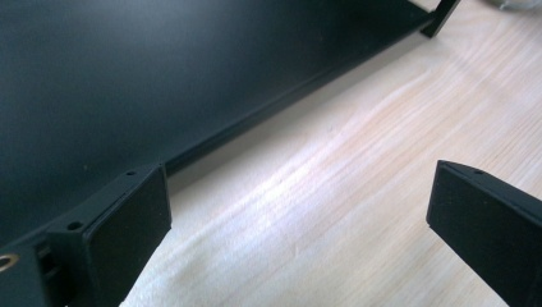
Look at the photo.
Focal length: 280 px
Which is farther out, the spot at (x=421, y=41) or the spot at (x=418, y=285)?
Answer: spot at (x=421, y=41)
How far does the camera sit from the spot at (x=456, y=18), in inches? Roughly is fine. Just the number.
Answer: 9
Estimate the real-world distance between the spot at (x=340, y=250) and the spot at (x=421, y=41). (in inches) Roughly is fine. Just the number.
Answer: 7
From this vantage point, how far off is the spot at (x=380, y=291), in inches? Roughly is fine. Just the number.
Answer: 5
